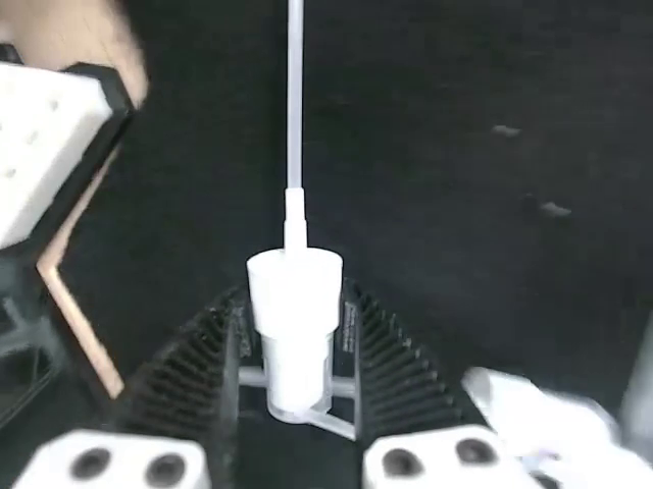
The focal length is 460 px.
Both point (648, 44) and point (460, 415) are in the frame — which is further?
point (648, 44)

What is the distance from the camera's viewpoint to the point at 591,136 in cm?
13.0

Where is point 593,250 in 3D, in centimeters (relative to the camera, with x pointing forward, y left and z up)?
(14.0, -8.2, -0.3)

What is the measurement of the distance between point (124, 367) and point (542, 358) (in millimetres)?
136

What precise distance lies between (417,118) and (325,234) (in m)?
0.04

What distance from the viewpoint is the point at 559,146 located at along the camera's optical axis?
0.13m

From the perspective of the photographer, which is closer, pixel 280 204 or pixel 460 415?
pixel 460 415

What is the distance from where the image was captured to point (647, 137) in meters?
0.13

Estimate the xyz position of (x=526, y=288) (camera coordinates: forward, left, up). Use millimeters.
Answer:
(143, -63, -15)

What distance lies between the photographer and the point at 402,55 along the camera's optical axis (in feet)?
0.41

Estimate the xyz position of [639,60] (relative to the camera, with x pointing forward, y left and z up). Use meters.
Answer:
(0.125, -0.086, 0.049)

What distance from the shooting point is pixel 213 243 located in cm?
14.2

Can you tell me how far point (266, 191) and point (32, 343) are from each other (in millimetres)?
92

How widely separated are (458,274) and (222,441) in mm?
87

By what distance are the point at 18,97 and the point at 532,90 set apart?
0.439 feet

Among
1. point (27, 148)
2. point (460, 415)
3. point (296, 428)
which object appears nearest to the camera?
point (460, 415)

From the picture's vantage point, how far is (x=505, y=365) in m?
0.15

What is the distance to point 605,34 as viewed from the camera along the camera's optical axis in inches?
4.79

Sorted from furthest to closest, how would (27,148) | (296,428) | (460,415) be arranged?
(296,428) → (27,148) → (460,415)

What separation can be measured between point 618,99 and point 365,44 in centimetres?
7.1

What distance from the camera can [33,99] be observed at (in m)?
0.12

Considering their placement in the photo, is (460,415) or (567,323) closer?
(460,415)

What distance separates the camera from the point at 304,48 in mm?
124
